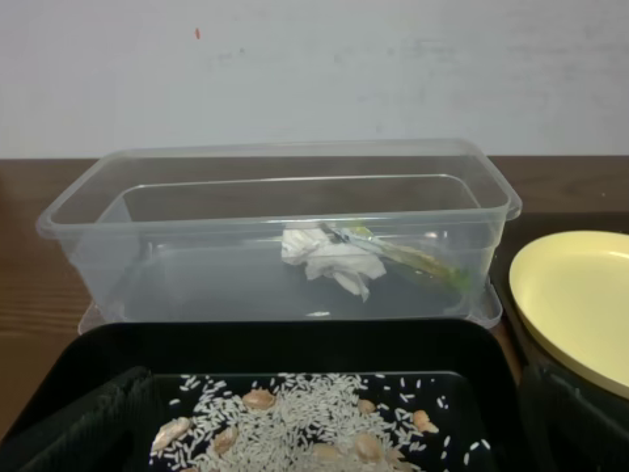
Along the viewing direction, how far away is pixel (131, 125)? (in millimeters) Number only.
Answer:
600
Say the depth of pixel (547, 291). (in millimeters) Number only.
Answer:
336
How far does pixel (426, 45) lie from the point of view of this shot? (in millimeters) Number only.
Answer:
511
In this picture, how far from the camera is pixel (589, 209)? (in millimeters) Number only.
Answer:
452
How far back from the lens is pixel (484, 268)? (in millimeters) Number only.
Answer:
294
